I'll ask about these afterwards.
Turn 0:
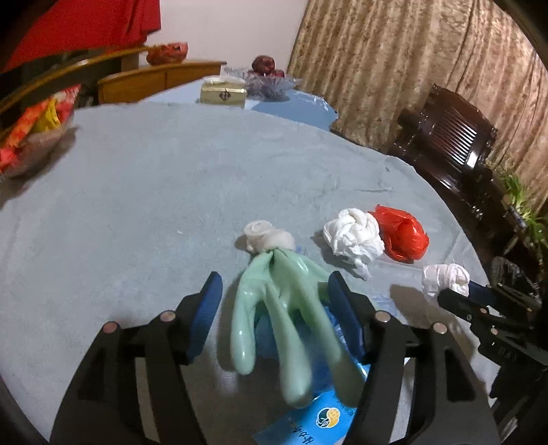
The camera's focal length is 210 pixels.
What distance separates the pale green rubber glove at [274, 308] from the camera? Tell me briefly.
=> Close to 4.4 inches.
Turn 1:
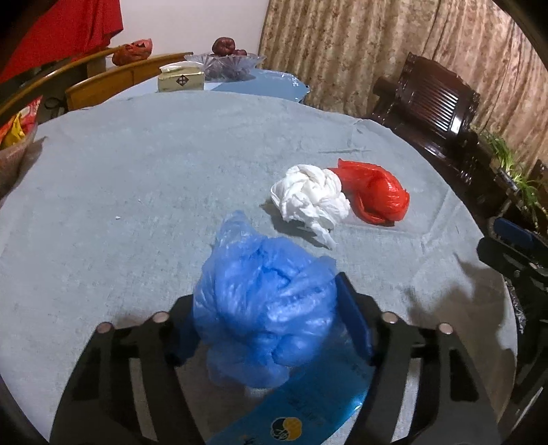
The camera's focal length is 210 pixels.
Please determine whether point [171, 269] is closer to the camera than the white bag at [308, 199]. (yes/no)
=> yes
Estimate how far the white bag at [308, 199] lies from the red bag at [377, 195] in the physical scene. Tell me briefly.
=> That's roughly 3.0 inches.
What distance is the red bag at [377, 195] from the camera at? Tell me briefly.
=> Roughly 7.1 inches from the viewpoint.
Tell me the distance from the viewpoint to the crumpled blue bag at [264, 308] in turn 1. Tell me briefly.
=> Estimated at 3.2 inches.
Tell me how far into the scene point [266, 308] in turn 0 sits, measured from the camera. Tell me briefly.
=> Point [266, 308] in turn 0 sits about 4.6 inches away.
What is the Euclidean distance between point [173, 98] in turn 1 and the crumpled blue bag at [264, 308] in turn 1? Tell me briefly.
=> They're about 17.7 inches apart.
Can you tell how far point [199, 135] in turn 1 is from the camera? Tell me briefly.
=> It's 10.0 inches away.
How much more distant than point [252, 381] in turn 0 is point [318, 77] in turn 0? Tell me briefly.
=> Depth difference is 68.0 inches.
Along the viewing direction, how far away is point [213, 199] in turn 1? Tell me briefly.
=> 7.1 inches.
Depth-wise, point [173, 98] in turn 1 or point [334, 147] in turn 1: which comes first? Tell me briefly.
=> point [334, 147] in turn 1
